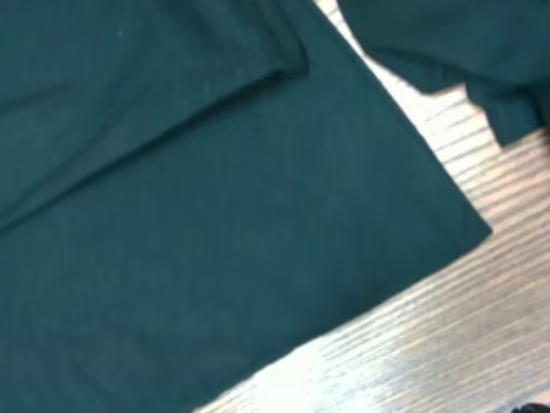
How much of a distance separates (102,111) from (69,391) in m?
0.183

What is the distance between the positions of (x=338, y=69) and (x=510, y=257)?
0.141 m

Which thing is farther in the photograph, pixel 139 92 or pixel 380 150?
pixel 139 92

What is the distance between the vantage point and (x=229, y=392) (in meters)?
0.342

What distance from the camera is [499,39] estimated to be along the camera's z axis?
0.296 meters

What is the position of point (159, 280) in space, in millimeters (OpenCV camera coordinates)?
(-73, 46, 352)

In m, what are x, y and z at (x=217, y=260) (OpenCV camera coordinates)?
(-0.036, 0.033, 0.346)

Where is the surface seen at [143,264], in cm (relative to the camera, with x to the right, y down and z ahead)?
(-8.3, 3.7, 35.4)

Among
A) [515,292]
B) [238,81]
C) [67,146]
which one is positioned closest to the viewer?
[515,292]

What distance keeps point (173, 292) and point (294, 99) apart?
139 millimetres

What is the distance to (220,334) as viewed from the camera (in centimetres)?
34.4

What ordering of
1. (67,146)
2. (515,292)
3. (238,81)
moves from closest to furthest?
(515,292)
(238,81)
(67,146)

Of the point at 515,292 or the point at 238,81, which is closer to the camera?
the point at 515,292

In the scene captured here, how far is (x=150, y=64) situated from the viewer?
13.96 inches

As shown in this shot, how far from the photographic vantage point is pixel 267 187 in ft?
1.120

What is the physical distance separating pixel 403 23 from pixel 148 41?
0.504 feet

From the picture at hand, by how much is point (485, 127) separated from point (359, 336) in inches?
5.34

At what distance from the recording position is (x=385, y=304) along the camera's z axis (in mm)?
327

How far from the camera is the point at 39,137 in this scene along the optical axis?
1.207 ft

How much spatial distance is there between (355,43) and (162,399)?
24.5 centimetres

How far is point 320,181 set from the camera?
33.6 cm

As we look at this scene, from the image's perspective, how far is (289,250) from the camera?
0.337m
